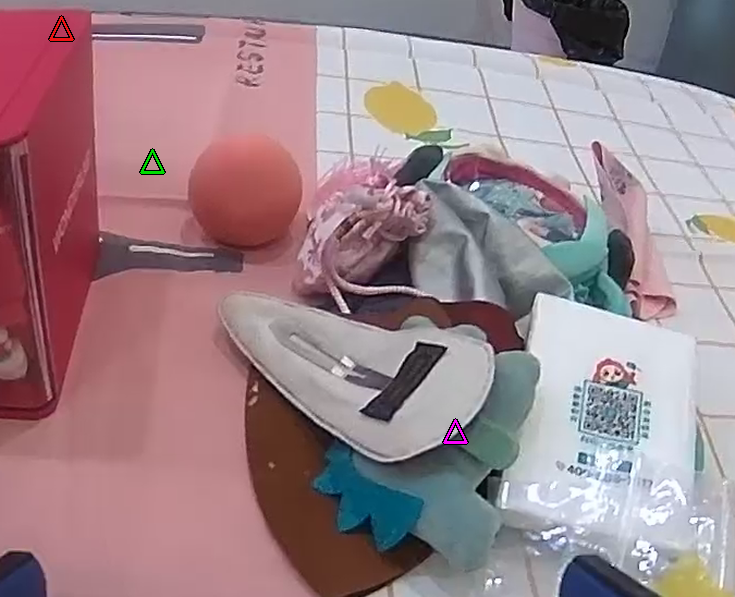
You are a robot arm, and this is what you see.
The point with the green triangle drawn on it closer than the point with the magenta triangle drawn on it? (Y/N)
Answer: N
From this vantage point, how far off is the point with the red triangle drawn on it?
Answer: Approx. 0.288 meters
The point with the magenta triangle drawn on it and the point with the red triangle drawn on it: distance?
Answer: Approx. 0.209 meters
